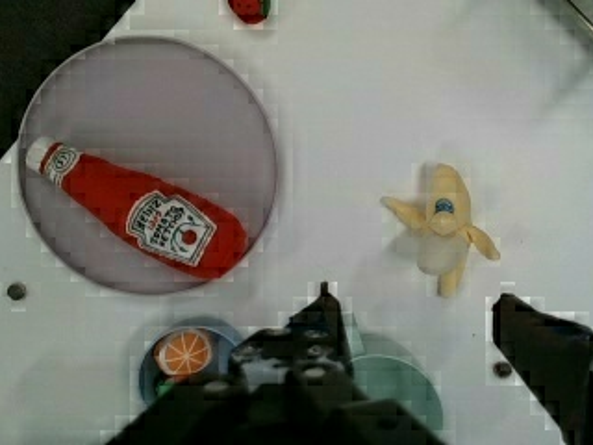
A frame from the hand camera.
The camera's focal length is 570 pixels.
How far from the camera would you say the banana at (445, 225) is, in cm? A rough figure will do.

roughly 56 cm

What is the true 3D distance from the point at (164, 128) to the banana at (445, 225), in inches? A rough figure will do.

roughly 12 in

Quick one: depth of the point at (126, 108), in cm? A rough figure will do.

roughly 56 cm

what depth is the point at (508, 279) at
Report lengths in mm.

roughly 575 mm

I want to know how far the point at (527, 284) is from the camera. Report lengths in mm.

roughly 575 mm

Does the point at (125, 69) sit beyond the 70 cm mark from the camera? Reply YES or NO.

NO

